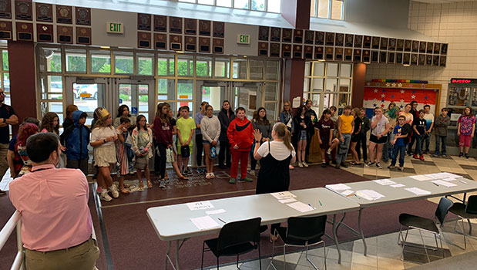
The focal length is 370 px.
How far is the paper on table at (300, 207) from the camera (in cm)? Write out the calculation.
Opposite edges: (288, 203), (312, 210)
Real size: about 29.5 cm
Apparent size = sqrt((312 - 288)^2 + (210 - 203)^2) = 25 px
Distance from the camera = focal length * real size / apparent size = 370 * 29.5 / 25 = 436.6 cm
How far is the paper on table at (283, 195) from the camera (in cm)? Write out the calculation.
Opposite edges: (270, 193), (296, 196)
Real size: about 34.3 cm
Apparent size = sqrt((296 - 270)^2 + (196 - 193)^2) = 26 px
Distance from the camera = focal length * real size / apparent size = 370 * 34.3 / 26 = 488.1 cm
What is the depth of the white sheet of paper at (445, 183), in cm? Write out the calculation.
Opposite edges: (432, 181), (456, 185)
Real size: about 38.0 cm
Apparent size = sqrt((456 - 432)^2 + (185 - 181)^2) = 24 px
Distance from the camera = focal length * real size / apparent size = 370 * 38.0 / 24 = 585.8 cm
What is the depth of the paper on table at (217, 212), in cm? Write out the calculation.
Opposite edges: (206, 213), (225, 210)
Real size: about 21.9 cm
Apparent size = sqrt((225 - 206)^2 + (213 - 210)^2) = 19 px
Distance from the camera = focal length * real size / apparent size = 370 * 21.9 / 19 = 426.5 cm
